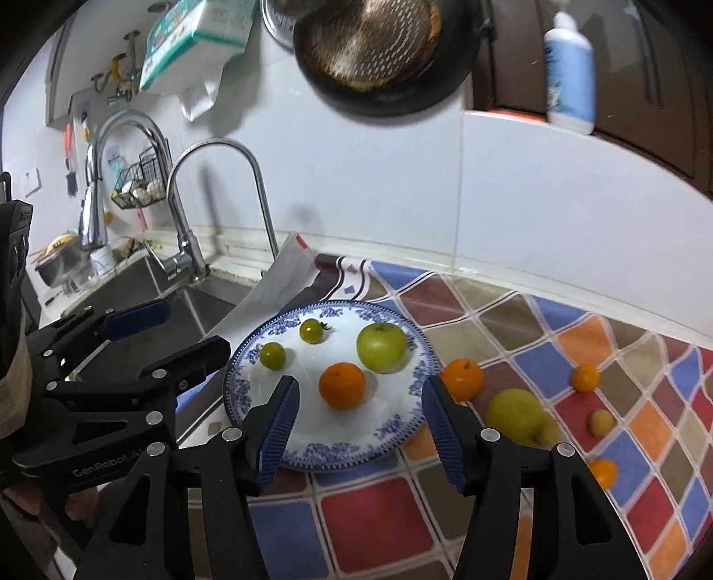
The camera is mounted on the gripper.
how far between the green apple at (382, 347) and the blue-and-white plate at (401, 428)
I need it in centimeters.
I'd say 7.7 cm.
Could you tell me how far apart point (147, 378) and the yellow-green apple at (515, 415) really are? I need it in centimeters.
It comes to 23.4 cm.
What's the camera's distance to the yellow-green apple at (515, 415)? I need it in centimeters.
It's 17.7 cm away.
